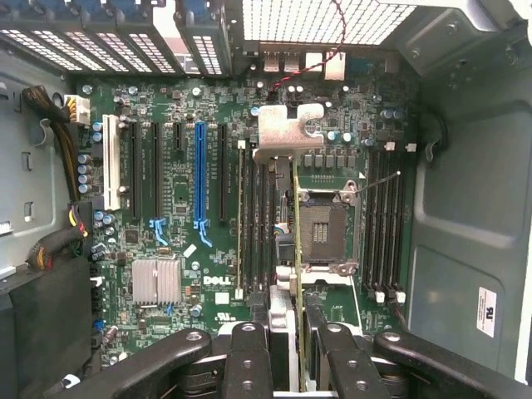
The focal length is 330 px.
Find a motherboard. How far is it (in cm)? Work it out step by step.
Location: (196, 220)
Opposite edges: (93, 221), (411, 208)
Apparent size = √((411 − 93)² + (221 − 208)²) = 318 px
Real size ≈ 30.5 cm
Depth = focal length × real size / apparent size = 330 × 30.5 / 318 = 31.7 cm
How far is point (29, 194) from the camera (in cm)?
25.0
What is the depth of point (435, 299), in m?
0.282
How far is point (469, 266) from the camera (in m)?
0.240
